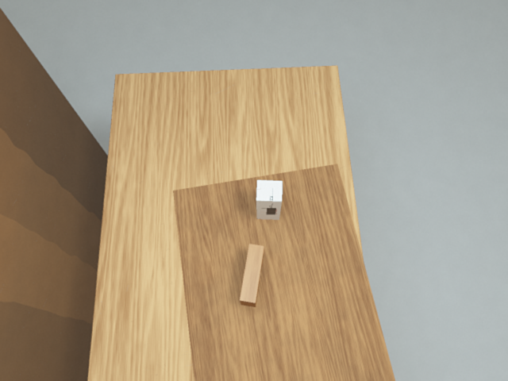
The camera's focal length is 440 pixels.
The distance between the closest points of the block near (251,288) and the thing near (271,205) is 0.077 metres.
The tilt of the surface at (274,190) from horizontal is 0 deg.
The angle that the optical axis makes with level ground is 69 deg.
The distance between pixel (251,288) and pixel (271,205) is 0.170 metres.
